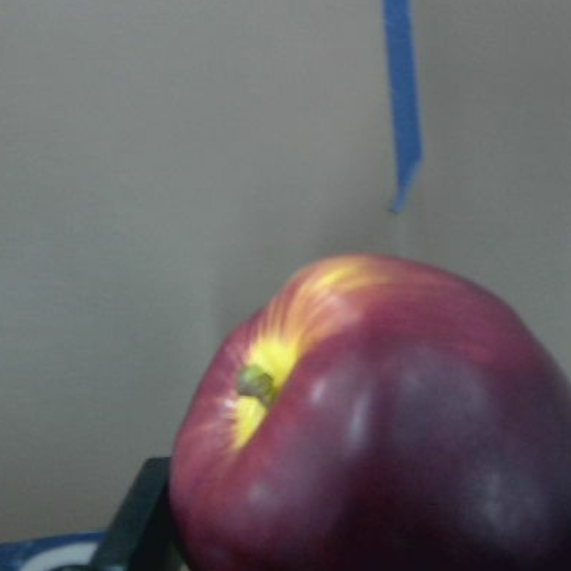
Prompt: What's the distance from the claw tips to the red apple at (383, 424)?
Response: Roughly 0.047 m.

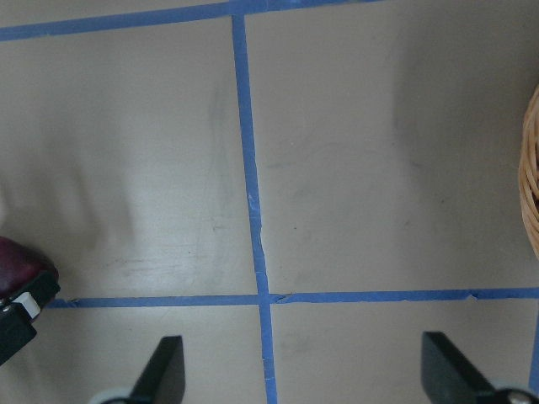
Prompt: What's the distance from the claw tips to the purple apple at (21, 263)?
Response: Roughly 0.294 m.

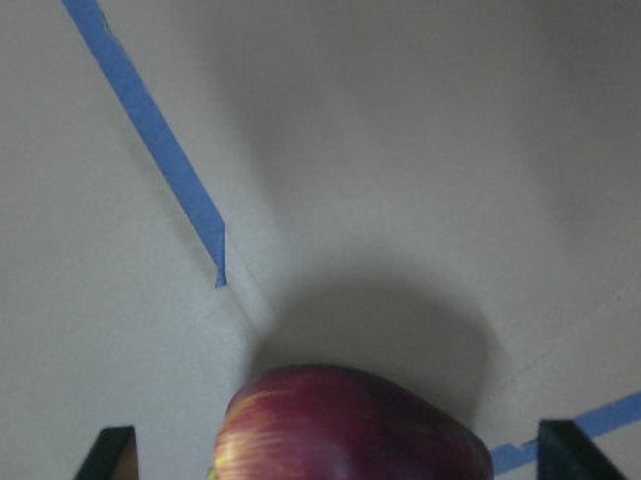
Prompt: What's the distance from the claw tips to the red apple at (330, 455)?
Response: Roughly 0.013 m.

